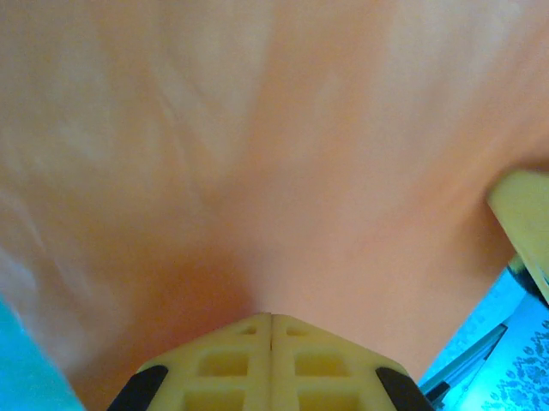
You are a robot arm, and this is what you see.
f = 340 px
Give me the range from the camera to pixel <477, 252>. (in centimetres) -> Approximately 15.5 centimetres.
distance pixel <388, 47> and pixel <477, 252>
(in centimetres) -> Estimated: 11.3 centimetres.
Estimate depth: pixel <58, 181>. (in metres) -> Roughly 0.065 metres.
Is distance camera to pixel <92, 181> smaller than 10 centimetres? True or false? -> true
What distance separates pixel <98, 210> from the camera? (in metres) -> Around 0.072 metres.
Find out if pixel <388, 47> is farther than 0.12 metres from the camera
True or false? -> false
